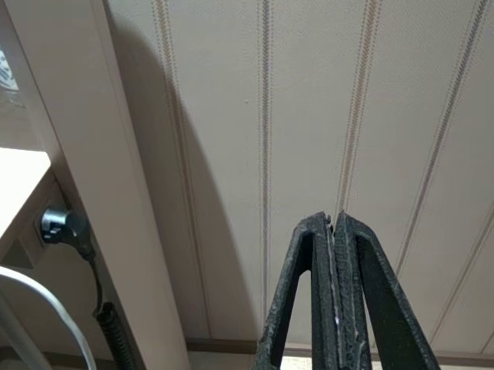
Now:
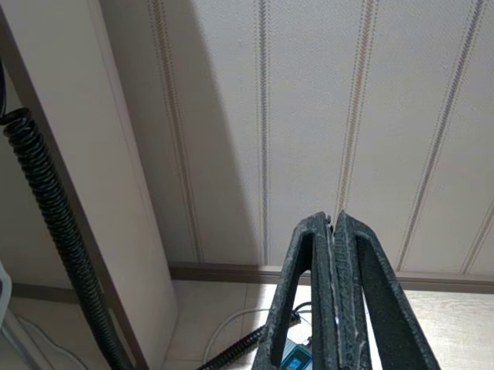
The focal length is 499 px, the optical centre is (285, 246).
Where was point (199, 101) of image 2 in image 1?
[214, 234]
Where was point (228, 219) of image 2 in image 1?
[235, 308]
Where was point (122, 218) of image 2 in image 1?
[156, 331]
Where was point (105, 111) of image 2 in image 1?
[147, 262]
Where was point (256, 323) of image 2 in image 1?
out of view
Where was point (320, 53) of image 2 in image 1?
[306, 209]
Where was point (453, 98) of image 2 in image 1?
[408, 238]
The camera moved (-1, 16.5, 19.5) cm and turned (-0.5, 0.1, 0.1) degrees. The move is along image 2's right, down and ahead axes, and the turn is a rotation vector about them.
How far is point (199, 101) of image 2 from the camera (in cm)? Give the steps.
Same point in image 1: (214, 234)
Lens distortion: small
With the camera's turn undone = (214, 234) rotated by (0.5, -0.1, -0.1) degrees = (213, 230)
Disparity in y = 230 - 101 = 129 px
Pixels from centre = 230 - 246 = -16 px
Depth = (focal length * move down - pixels from centre * move ahead) / disparity = (499 * 16.5 - (-16) * 19.5) / 129 = (8233.5 - (-312)) / 129 = 8545.5 / 129 = 66.2 cm
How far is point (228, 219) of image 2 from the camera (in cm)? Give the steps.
Same point in image 1: (235, 308)
Lens distortion: small
With the camera's turn undone = (235, 308) rotated by (0.5, -0.1, -0.1) degrees = (234, 304)
Disparity in y = 304 - 219 = 85 px
Pixels from centre = 304 - 246 = 58 px
Depth = (focal length * move down - pixels from centre * move ahead) / disparity = (499 * 16.5 - 58 * 19.5) / 85 = (8233.5 - 1131) / 85 = 7102.5 / 85 = 83.6 cm
